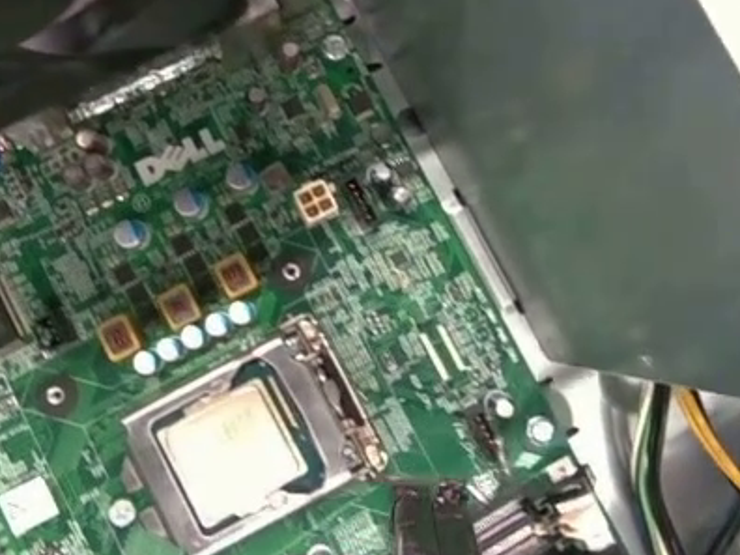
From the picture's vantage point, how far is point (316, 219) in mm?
215

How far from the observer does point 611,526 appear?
0.223 meters

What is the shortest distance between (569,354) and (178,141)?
0.432ft

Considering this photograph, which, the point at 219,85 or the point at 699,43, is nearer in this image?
the point at 699,43

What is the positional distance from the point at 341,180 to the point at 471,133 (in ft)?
0.157

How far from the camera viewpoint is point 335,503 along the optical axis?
0.220 meters

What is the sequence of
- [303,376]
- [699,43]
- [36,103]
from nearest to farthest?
[699,43] → [36,103] → [303,376]

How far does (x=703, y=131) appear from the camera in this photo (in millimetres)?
100

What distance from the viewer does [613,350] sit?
178 mm

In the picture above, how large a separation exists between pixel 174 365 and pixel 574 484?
4.73 inches

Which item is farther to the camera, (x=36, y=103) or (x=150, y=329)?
(x=150, y=329)

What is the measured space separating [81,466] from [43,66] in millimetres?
113

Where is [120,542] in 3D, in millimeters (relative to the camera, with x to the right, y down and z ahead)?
(-70, 75, 215)

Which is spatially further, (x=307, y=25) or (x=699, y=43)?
(x=307, y=25)

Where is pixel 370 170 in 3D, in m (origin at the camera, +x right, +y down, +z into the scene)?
(0.000, -0.032, 0.221)

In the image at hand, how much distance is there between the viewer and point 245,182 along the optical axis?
0.216 m

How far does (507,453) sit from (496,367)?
26 millimetres

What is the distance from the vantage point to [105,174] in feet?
0.712

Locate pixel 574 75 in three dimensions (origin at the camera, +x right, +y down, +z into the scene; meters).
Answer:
(0.036, -0.035, 0.126)

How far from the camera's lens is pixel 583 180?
0.475ft

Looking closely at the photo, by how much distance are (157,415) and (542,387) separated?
11.7 cm

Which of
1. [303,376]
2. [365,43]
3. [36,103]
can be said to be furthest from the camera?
[365,43]

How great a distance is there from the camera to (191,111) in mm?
224
